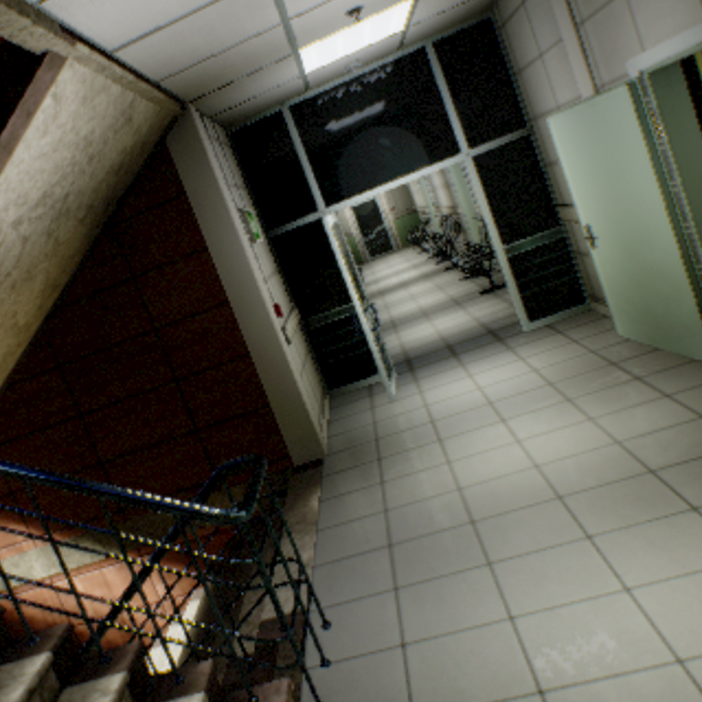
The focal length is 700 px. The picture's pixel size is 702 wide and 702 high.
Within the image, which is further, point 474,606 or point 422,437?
point 422,437

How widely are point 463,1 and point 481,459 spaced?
161 inches

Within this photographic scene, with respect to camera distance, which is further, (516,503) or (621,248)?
(621,248)

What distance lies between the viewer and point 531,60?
696 cm

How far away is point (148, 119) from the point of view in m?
5.03

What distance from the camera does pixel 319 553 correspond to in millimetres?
4555

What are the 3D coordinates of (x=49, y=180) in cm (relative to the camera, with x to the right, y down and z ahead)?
(-187, -106, 407)

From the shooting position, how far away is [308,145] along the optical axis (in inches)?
305

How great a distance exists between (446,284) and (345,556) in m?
9.51

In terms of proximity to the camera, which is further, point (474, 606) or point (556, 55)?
point (556, 55)

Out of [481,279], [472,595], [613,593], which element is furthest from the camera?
[481,279]

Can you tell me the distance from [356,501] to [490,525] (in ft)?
3.93

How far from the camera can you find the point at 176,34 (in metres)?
3.97

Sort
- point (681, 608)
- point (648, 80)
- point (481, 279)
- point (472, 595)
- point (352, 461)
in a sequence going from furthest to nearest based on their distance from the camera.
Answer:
point (481, 279)
point (352, 461)
point (648, 80)
point (472, 595)
point (681, 608)

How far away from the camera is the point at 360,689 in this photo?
3174 millimetres

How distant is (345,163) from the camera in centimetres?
779

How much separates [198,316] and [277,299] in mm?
1171

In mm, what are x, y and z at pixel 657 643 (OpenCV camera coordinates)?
(1133, 1120, 2975)

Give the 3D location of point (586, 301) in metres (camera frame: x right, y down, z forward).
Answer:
(2.43, -0.54, 8.12)

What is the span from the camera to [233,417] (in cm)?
629

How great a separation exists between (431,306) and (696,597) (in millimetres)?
8806

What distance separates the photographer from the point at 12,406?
246 inches

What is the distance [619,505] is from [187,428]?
3674 millimetres
